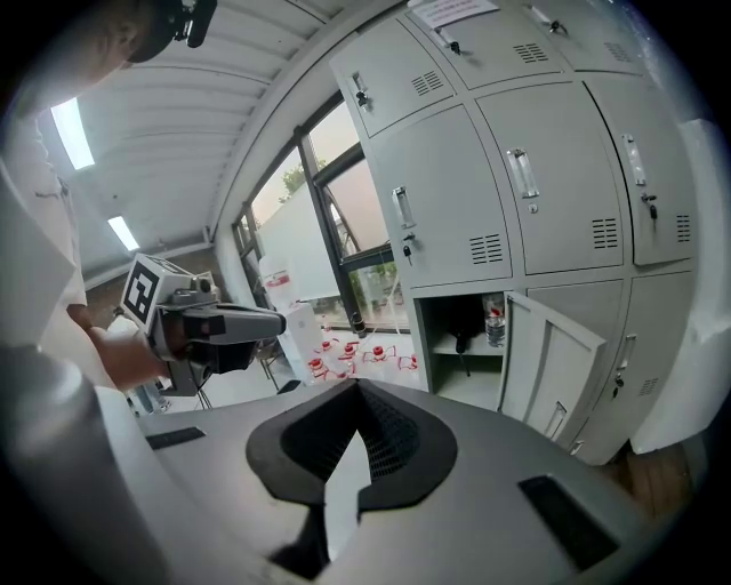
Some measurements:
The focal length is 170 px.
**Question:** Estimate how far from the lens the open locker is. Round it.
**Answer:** 0.6 m

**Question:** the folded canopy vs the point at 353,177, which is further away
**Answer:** not in this picture

